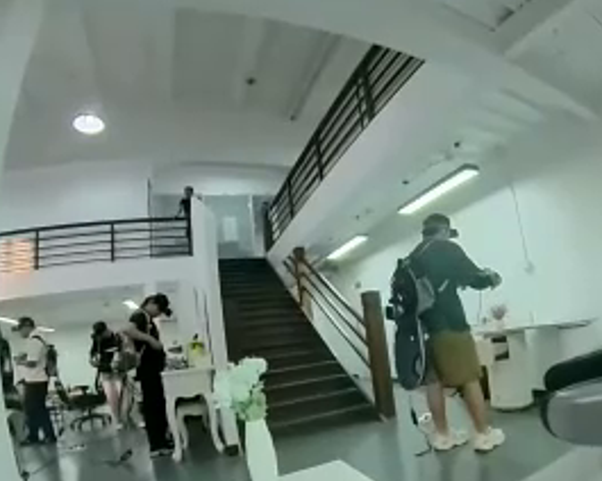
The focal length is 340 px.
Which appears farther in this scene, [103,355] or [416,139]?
[103,355]

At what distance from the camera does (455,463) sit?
166.5 centimetres

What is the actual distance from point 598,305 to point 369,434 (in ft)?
7.395

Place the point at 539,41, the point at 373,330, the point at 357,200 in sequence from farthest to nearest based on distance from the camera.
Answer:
the point at 357,200 → the point at 373,330 → the point at 539,41

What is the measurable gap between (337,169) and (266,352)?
2.270m

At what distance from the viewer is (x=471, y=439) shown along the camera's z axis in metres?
1.967

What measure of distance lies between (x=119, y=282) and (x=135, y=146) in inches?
99.21

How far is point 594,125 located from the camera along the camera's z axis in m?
2.269

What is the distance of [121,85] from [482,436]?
20.843 feet

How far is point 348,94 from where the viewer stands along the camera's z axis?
12.745 feet

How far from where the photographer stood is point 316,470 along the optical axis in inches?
33.70

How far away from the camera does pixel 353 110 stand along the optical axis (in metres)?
3.643

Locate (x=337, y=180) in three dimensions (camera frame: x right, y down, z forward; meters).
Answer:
(0.395, -0.681, 3.911)

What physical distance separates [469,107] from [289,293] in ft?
12.136

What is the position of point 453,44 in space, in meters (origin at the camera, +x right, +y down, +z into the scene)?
(0.786, -1.131, 1.752)

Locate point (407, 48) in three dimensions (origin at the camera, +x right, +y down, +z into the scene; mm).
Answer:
(545, -1086, 1811)

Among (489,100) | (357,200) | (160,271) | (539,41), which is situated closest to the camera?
(539,41)

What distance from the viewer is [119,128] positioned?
6.001 meters

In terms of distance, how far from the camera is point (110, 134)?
19.908 feet

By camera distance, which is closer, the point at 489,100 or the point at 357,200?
the point at 489,100

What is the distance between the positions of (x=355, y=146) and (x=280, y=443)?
9.642ft

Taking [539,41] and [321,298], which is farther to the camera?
[321,298]

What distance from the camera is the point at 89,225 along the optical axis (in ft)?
20.011
